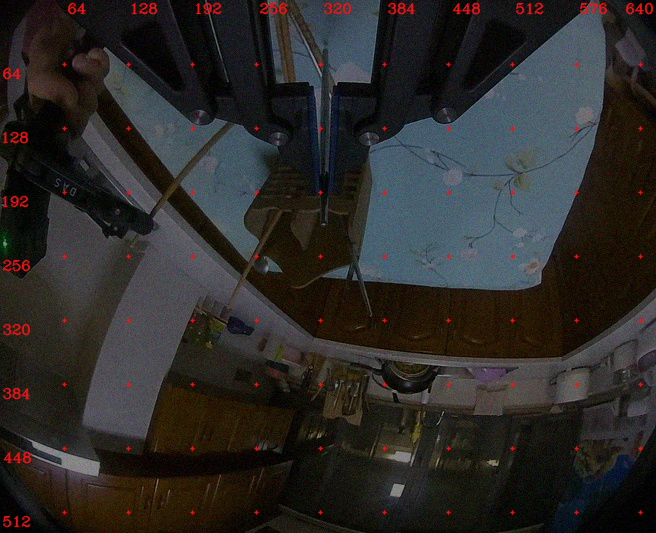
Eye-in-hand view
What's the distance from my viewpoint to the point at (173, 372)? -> roughly 41.4 in
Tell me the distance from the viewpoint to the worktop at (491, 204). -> roughly 12.8 in
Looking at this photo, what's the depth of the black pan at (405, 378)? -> roughly 45.0 in
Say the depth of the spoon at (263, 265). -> roughly 14.4 in
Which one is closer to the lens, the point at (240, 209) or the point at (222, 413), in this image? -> the point at (240, 209)
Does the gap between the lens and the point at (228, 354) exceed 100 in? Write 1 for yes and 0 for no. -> 0
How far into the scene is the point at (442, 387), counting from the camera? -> roughly 54.0 in
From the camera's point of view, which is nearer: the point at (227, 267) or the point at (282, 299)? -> the point at (227, 267)
